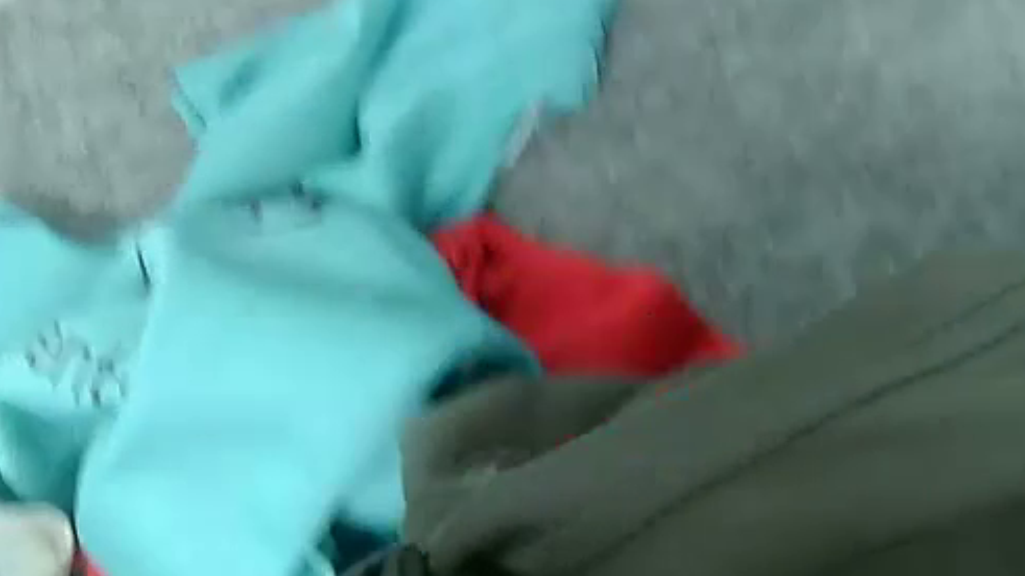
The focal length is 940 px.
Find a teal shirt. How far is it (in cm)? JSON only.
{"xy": [236, 332], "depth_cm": 20.4}
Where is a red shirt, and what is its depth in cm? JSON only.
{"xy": [573, 312], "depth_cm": 25.7}
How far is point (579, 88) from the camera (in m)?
0.28
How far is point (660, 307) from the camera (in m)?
0.25
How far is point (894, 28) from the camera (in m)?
0.28
